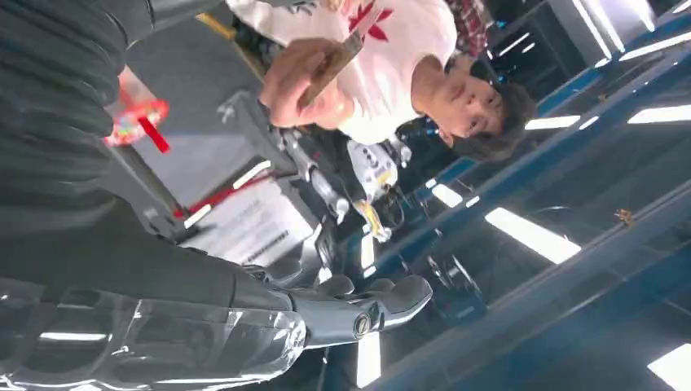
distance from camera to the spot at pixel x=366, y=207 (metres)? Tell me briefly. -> About 1.90 m from the camera.
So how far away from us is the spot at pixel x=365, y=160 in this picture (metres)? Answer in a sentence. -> That's 2.02 m.
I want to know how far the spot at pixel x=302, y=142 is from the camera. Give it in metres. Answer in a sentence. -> I'd say 2.00 m.
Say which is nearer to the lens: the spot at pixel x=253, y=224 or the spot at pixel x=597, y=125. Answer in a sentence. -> The closer one is the spot at pixel x=597, y=125.
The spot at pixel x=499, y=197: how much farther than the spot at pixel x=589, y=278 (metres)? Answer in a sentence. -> Depth difference is 1.56 m.
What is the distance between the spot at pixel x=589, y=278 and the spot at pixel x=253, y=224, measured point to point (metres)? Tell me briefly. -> Looks like 4.42 m.
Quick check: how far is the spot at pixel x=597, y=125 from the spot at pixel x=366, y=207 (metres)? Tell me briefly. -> Around 2.95 m.
